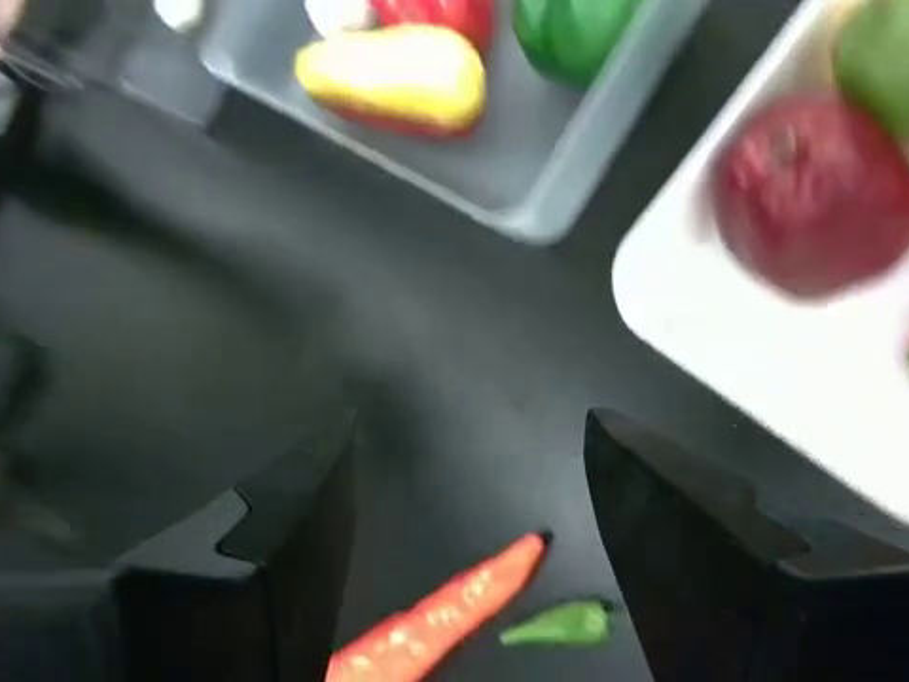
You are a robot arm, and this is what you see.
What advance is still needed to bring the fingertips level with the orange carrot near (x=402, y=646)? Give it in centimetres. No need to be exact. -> 14 cm.
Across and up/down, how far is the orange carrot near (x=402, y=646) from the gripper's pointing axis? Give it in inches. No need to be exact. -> 1 in left, 8 in down.
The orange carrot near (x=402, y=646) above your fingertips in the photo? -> No.
